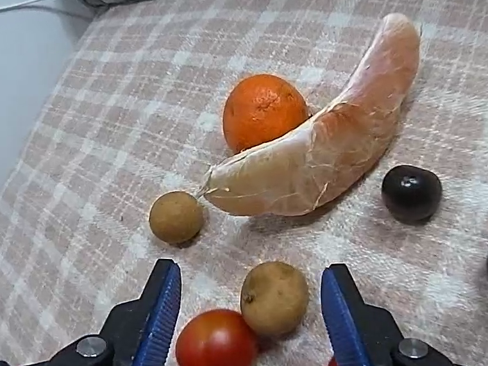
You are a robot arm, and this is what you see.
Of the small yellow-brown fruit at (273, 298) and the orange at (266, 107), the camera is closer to the small yellow-brown fruit.
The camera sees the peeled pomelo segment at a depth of fourteen centimetres.
